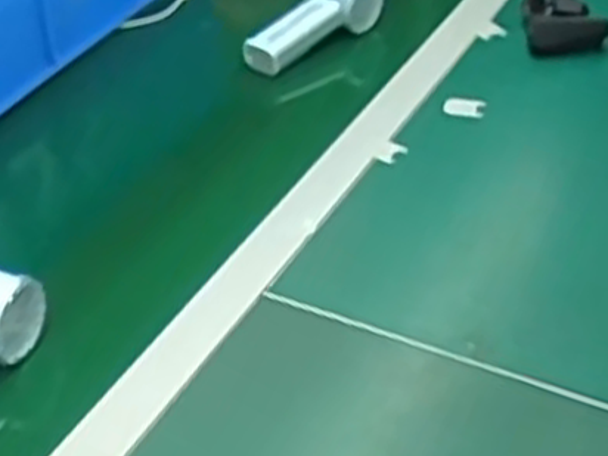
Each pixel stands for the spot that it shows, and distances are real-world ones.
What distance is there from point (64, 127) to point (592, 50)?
19.79 inches

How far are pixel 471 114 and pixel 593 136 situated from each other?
128mm

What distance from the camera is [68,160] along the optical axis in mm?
1011

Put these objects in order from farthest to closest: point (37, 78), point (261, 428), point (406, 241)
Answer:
point (37, 78) > point (406, 241) > point (261, 428)

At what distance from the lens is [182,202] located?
3.461 ft

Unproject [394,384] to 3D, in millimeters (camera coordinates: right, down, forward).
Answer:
(54, 93, 648)

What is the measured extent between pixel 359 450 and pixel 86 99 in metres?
0.55

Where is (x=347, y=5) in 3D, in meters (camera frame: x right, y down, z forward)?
(0.043, -0.222, 1.050)

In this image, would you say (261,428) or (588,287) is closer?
(261,428)

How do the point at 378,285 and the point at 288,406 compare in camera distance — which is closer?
the point at 288,406

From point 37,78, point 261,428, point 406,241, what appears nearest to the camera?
point 261,428

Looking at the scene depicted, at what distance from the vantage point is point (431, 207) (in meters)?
0.90

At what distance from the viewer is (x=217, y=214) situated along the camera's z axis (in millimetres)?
1067

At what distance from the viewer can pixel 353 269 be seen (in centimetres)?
89.0

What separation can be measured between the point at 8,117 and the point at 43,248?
0.423 feet

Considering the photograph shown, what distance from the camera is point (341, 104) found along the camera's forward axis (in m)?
1.06

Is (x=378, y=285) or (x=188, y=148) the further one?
(x=188, y=148)

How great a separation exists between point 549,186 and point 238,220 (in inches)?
12.24

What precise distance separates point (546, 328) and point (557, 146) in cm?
16.0

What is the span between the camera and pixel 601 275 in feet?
3.12

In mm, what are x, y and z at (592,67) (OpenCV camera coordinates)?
(266, -149, 988)

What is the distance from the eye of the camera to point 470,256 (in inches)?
36.18

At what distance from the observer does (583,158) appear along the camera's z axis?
0.96 metres
